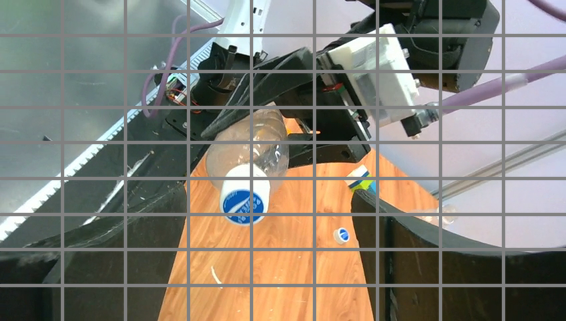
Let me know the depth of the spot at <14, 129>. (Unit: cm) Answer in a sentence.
In camera coordinates, the spot at <14, 129> has a depth of 35.9 cm.
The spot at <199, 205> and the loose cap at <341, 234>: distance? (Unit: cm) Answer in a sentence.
Measured point to point, the spot at <199, 205> and the loose cap at <341, 234> are 29.2 cm apart.
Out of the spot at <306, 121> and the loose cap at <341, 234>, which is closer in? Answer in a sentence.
Between the loose cap at <341, 234> and the spot at <306, 121>, the nearer to the camera turns out to be the spot at <306, 121>.
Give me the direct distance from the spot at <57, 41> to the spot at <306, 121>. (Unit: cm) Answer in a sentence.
From the spot at <57, 41> to the spot at <306, 121> it is 45.2 cm.
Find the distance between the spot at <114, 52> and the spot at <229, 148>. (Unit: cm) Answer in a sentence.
The distance from the spot at <114, 52> to the spot at <229, 148> is 43.7 cm.
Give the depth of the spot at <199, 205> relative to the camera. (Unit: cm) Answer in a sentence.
The camera is separated from the spot at <199, 205> by 45.2 cm.
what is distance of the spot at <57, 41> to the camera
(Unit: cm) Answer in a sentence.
The distance from the camera to the spot at <57, 41> comes out to 45.6 cm.
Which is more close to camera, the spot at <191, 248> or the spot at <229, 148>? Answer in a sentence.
Of the spot at <229, 148> and the spot at <191, 248>, the one nearer the lens is the spot at <229, 148>.
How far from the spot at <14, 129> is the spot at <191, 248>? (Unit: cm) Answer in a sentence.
A straight line from the spot at <191, 248> to the spot at <14, 129> would be 27.1 cm long.
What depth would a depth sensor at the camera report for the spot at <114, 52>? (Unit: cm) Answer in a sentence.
The distance from the camera to the spot at <114, 52> comes out to 51.0 cm.
